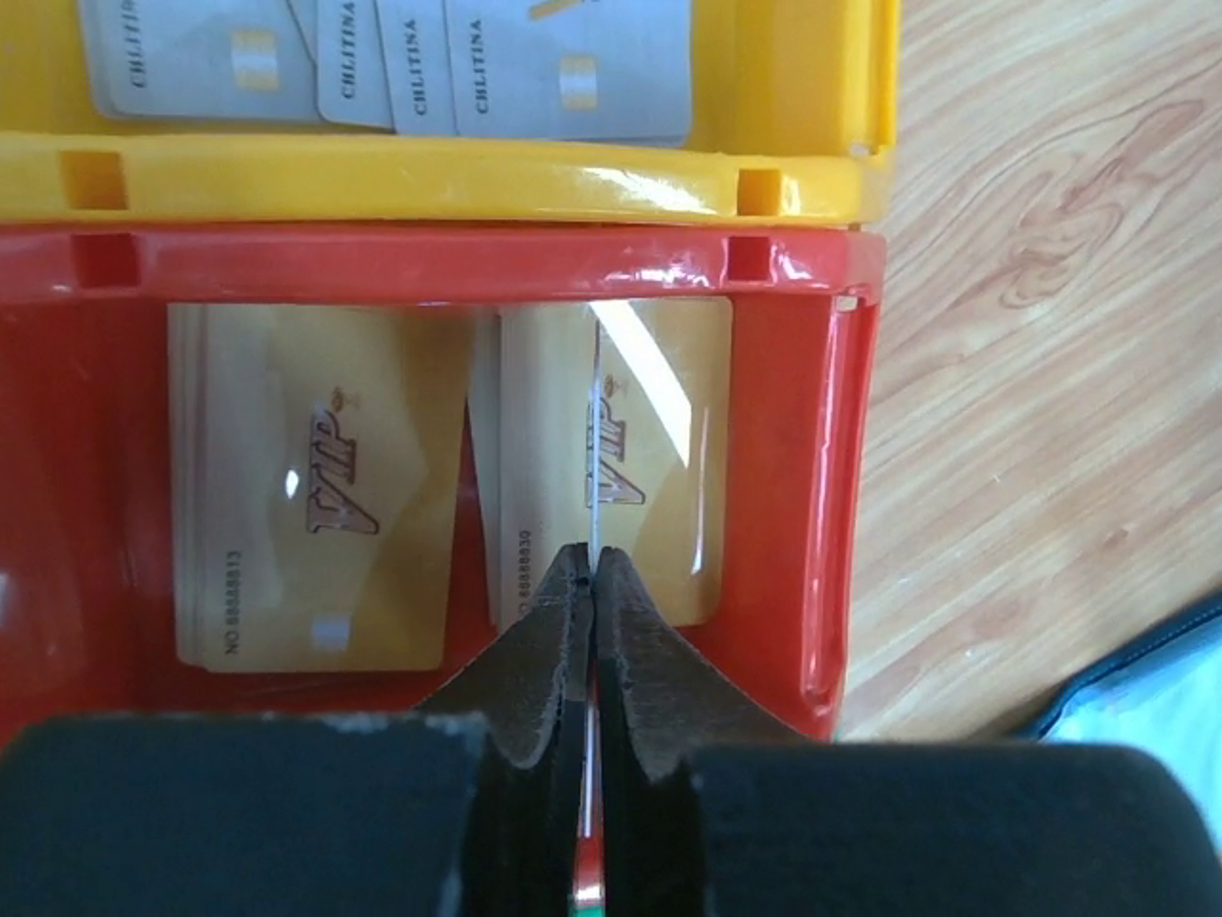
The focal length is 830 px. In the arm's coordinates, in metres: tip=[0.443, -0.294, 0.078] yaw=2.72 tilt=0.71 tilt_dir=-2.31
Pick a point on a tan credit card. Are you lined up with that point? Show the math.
Tan credit card: at (319, 390)
Spot straight below the gripper: (537, 491)
Gap right in the picture ~ -0.048 m
Gap up in the picture ~ 0.027 m
Picture right, in the arm's axes = (cos(yaw), sin(yaw)) = (cos(2.72), sin(2.72)) = (-0.912, 0.409)
Picture up, in the arm's axes = (-sin(yaw), cos(yaw)) = (-0.409, -0.912)
Move = gap right * picture right + gap up * picture up = -0.048 * (-0.912, 0.409) + 0.027 * (-0.409, -0.912) = (0.033, -0.044) m
Target = tip + move = (0.443, -0.294) + (0.033, -0.044) = (0.476, -0.338) m
Distance to move = sqrt(0.033**2 + (-0.044)**2) = 0.055 m
Lined up (within 0.02 m)? 0.055 >= 0.02, so no
